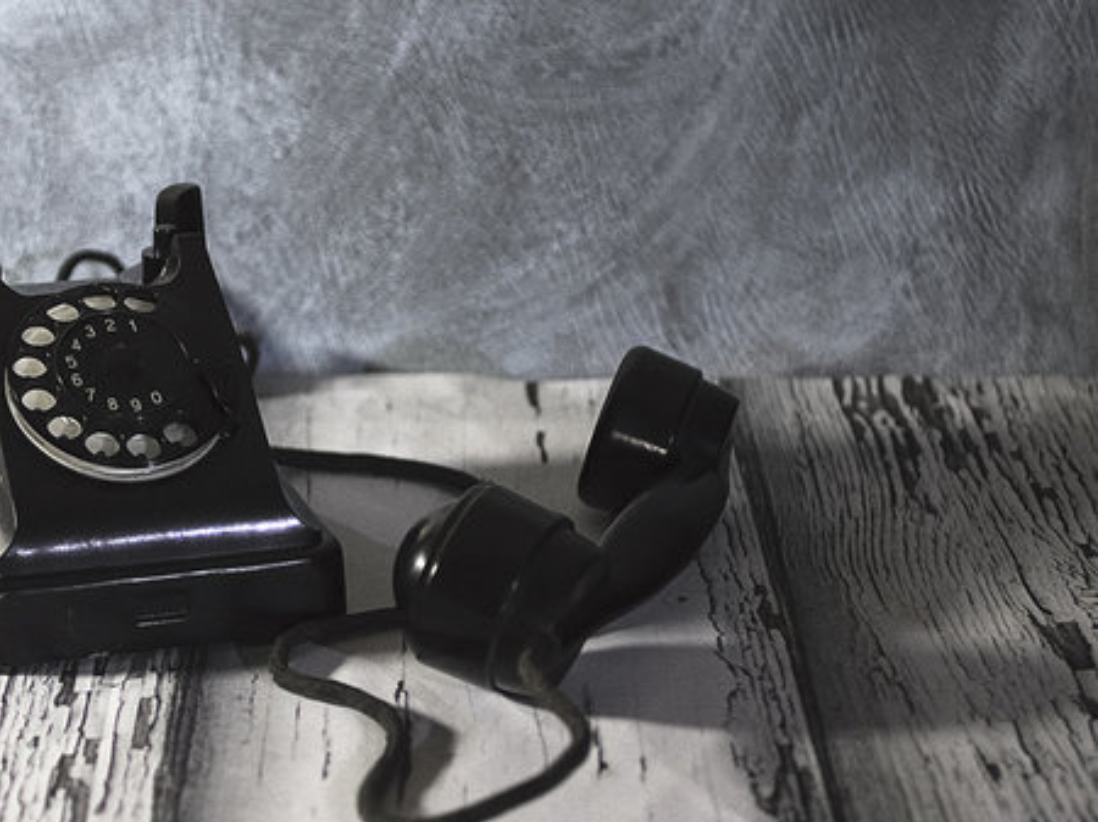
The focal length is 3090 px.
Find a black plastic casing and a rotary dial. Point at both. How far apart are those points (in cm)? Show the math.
Black plastic casing: at (57, 518), depth ~ 107.8 cm
Rotary dial: at (111, 386), depth ~ 112.1 cm
Offset across the image ~ 4.9 cm
Depth offset = 112.1 - 107.8 = 4.3 cm
Total distance = sqrt(offset across the image**2 + depth offset**2) = sqrt(4.9**2 + 4.3**2) = 6.5 cm
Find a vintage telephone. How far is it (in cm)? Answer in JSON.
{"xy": [203, 515], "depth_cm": 109.2}
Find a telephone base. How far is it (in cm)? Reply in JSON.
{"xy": [101, 593], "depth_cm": 107.1}
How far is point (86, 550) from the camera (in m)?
1.074
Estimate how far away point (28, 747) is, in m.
1.044
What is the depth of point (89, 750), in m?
1.043
